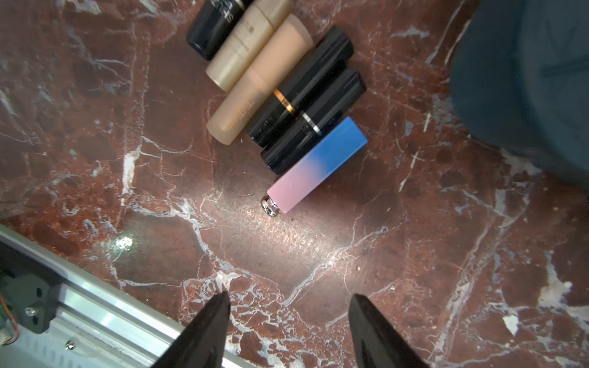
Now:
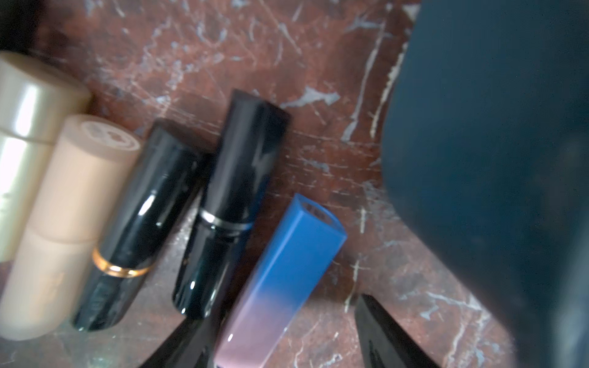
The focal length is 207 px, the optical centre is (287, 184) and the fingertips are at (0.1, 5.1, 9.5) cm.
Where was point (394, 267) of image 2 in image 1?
[442, 163]
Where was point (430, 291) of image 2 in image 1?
[465, 189]
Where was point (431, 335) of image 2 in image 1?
[460, 229]
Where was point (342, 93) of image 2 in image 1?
[431, 32]
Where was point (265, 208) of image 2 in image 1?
[364, 101]
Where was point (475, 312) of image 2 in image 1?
[498, 218]
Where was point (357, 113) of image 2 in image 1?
[439, 46]
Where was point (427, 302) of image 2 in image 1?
[462, 199]
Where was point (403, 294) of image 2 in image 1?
[444, 187]
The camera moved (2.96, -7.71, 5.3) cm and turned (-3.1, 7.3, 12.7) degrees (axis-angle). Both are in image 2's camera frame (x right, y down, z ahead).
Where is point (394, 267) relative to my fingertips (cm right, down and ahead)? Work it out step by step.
Same point in image 1: (442, 163)
Lens distortion: small
Corrected for the turn = (442, 163) rotated by (3.1, -7.3, -12.7) degrees = (397, 125)
Shift in y = 125 - 267 = -142 px
Pixels from centre = 125 - 184 = -59 px
Depth = (focal length * move down - pixels from centre * move ahead) / shift = (207 * (-7.71) - (-59) * 5.3) / (-142) = (-1595.97 - (-312.7)) / (-142) = -1283.27 / (-142) = 9.0 cm
Right of the camera ~ 4.7 cm
Down from the camera ~ 3.4 cm
From the fingertips = (right, down, depth) - fingertips = (4.7, 3.4, 9.0) - (0.1, 5.1, 9.5) = (4.6, -1.7, -0.5) cm
Between the fingers? maybe
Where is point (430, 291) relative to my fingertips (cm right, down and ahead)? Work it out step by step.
Same point in image 1: (465, 189)
Lens distortion: small
Corrected for the turn = (465, 189) rotated by (3.1, -7.3, -12.7) degrees = (420, 145)
Shift in y = 145 - 291 = -146 px
Pixels from centre = 145 - 184 = -39 px
Depth = (focal length * move down - pixels from centre * move ahead) / shift = (207 * (-7.71) - (-39) * 5.3) / (-146) = (-1595.97 - (-206.7)) / (-146) = -1389.27 / (-146) = 9.5 cm
Right of the camera ~ 6.6 cm
Down from the camera ~ 4.6 cm
From the fingertips = (right, down, depth) - fingertips = (6.6, 4.6, 9.5) - (0.1, 5.1, 9.5) = (6.5, -0.5, 0.0) cm
Between the fingers? no
